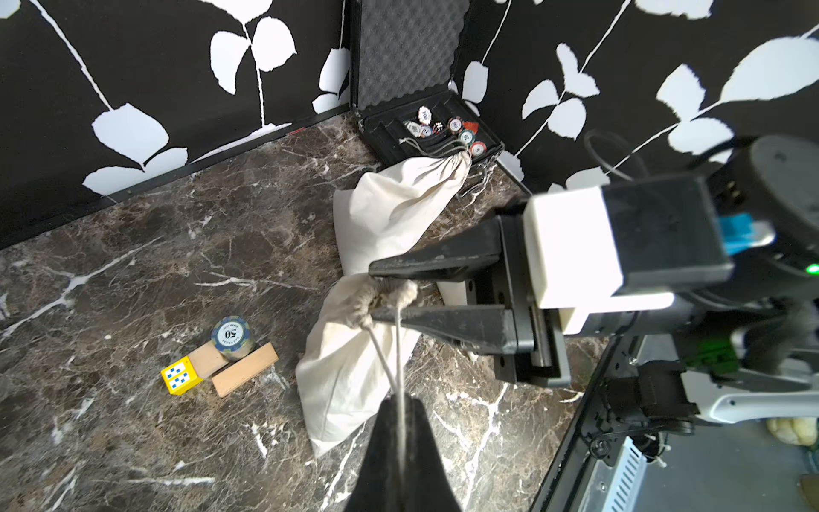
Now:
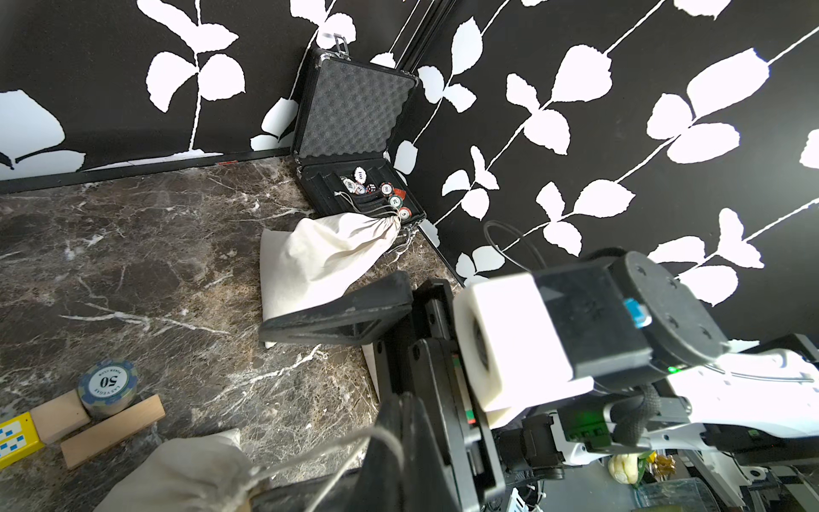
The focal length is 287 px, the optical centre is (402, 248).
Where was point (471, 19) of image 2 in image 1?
out of view
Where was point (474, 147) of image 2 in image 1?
[561, 46]
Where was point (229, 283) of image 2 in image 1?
[312, 245]
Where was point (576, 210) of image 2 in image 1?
[725, 97]
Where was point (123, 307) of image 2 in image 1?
[235, 273]
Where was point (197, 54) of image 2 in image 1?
[245, 25]
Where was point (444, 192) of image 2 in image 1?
[525, 114]
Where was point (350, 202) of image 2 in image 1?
[417, 147]
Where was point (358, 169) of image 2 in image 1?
[422, 109]
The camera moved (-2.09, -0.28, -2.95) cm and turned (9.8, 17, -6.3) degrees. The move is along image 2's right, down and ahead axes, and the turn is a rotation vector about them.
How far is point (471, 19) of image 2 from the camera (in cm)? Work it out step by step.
In image 1: out of view, so can't triangulate
Depth by eye ~ 64.2 cm
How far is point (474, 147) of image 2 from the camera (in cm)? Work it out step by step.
In image 1: (561, 46)
Lens distortion: small, but non-square pixels can throw off triangulation
Depth by eye ~ 73.4 cm
